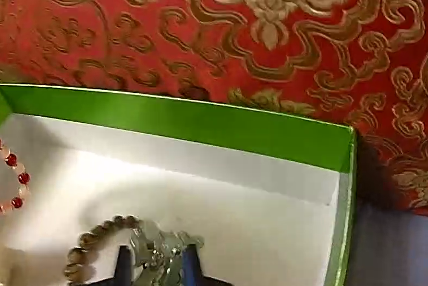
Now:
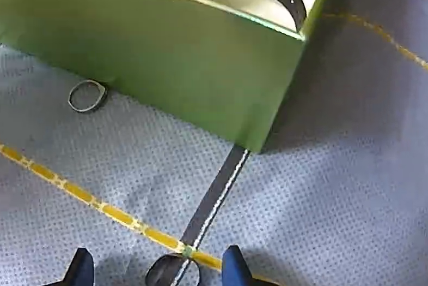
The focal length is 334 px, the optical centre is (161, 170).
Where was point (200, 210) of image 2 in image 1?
out of view
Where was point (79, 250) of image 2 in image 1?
out of view
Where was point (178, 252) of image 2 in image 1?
out of view
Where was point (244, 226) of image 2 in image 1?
out of view
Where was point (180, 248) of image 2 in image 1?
out of view
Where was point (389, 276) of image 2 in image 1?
out of view
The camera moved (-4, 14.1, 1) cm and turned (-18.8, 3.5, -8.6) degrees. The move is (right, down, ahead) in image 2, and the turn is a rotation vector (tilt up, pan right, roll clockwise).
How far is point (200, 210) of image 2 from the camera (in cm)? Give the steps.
Same point in image 1: out of view, so can't triangulate
Depth by eye ≈ 13.3 cm
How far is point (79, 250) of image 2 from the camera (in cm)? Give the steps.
Same point in image 1: out of view, so can't triangulate
Depth by eye ≈ 11.4 cm
